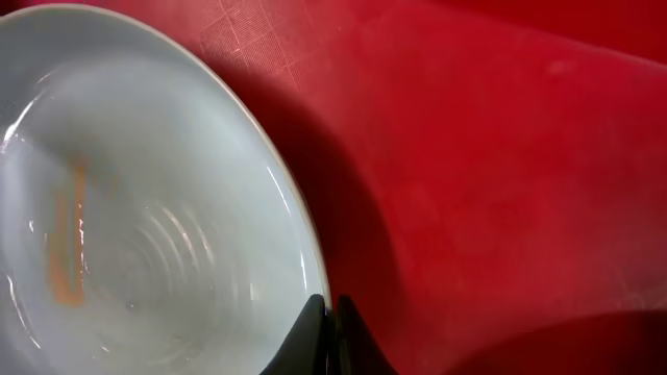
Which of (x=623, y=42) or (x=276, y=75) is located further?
(x=276, y=75)

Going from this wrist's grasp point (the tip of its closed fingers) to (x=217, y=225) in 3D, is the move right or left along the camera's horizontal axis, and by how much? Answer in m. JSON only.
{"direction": "left", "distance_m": 0.037}

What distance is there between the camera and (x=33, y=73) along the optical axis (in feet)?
0.393

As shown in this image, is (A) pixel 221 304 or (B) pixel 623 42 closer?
(B) pixel 623 42

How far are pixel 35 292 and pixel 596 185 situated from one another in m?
0.202

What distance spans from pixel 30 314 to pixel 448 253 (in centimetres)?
16.6

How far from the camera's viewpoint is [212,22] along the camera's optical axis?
0.373 ft

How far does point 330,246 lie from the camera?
0.374ft

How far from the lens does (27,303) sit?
5.42 inches

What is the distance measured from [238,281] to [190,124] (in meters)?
0.053

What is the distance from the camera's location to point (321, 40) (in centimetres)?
10.5

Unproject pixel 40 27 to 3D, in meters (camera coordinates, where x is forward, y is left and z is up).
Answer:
(0.111, 0.096, 0.052)

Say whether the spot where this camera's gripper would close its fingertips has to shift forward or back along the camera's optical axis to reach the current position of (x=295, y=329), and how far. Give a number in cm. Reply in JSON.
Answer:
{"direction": "back", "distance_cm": 2.4}

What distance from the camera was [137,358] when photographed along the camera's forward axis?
0.127 metres

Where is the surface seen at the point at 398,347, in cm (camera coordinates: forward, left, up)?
(11.3, -2.3, -5.4)

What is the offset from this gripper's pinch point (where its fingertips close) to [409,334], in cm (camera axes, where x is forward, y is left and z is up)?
(1.7, -2.6, -1.4)

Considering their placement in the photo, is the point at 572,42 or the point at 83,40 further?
the point at 83,40

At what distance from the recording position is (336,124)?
0.108 meters

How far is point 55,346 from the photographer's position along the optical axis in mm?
135

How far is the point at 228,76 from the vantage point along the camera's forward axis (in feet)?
0.378

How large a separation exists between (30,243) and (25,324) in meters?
0.037

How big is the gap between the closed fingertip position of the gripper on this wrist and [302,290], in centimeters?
1.3

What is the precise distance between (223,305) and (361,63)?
0.091 meters

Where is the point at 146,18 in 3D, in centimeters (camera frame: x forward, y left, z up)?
(12.0, 6.6, 6.0)

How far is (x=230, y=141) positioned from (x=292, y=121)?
2.1 cm
